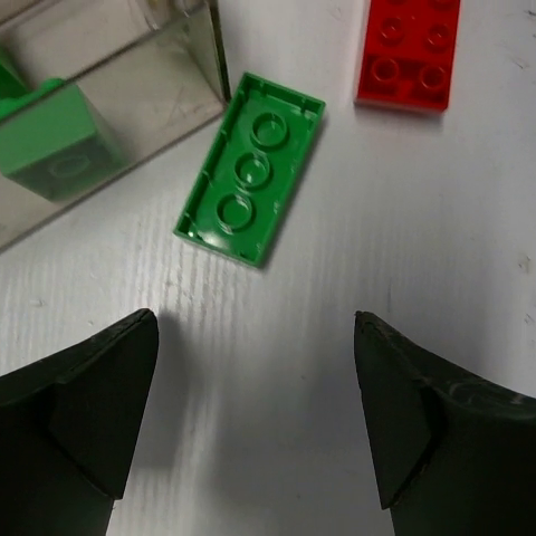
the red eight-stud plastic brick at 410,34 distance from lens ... 15 cm
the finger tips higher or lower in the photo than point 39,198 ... Lower
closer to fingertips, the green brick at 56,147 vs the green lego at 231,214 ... The green lego
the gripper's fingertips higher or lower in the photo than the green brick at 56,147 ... Lower
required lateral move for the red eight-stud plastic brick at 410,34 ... Right
